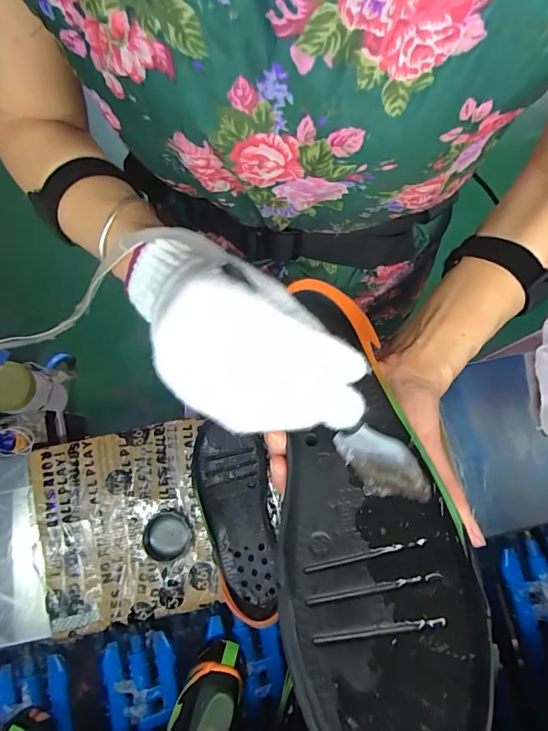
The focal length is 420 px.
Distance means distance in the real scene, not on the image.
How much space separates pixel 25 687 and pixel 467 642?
24.09 inches

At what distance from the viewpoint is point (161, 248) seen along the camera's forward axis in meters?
0.262

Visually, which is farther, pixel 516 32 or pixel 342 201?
pixel 342 201

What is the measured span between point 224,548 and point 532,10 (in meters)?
0.548

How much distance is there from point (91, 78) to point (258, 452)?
436mm

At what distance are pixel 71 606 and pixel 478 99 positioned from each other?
0.657 m

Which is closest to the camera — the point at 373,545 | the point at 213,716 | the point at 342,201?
the point at 373,545

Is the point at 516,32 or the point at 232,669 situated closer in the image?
the point at 516,32

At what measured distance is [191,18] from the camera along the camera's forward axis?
0.169 m

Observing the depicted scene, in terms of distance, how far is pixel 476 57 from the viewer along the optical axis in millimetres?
171

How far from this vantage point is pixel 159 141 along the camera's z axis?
236mm

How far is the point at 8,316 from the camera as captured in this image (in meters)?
1.600

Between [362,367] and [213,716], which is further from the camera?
[213,716]

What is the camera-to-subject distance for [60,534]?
556mm

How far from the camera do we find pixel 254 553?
532 millimetres

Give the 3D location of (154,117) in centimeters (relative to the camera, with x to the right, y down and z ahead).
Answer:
(-6.2, -12.9, 21.6)

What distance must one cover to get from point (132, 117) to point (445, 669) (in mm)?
317

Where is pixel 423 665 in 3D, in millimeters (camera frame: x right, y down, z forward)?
(69, 137, 191)

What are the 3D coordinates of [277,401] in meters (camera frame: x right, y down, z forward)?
(0.002, 0.019, 0.223)

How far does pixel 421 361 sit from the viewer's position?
0.977 feet

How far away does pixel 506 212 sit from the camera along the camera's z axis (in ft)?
1.081

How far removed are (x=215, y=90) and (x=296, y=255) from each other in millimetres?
182

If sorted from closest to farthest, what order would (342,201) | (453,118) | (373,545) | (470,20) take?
1. (470,20)
2. (453,118)
3. (373,545)
4. (342,201)
